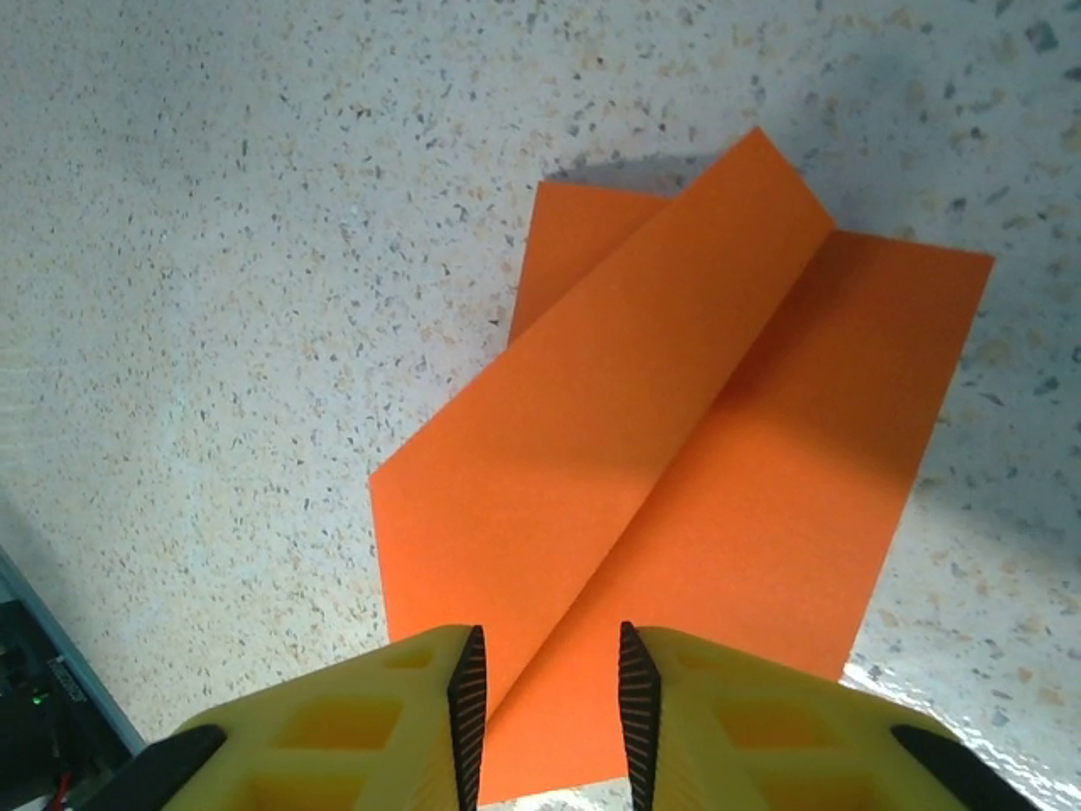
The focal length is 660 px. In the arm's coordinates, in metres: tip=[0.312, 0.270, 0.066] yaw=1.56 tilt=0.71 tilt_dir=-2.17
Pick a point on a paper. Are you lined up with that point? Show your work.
Paper: at (586, 490)
Spot straight below the gripper: (711, 554)
Error right in the picture ≈ -0.016 m
Error up in the picture ≈ 0.017 m
Picture right, in the arm's axes = (cos(yaw), sin(yaw)) = (cos(1.56), sin(1.56)) = (0.011, 1.000)
Picture up, in the arm's axes = (-sin(yaw), cos(yaw)) = (-1.000, 0.011)
Move = error right × picture right + error up × picture up = -0.016 × (0.011, 1.000) + 0.017 × (-1.000, 0.011) = (-0.017, -0.016) m
New position = tip + move = (0.312, 0.270) + (-0.017, -0.016) = (0.295, 0.254) m
Length of the move = √((-0.017)² + (-0.016)²) = 0.023 m
Lined up (within 0.02 m)? 0.023 ≥ 0.02, so no
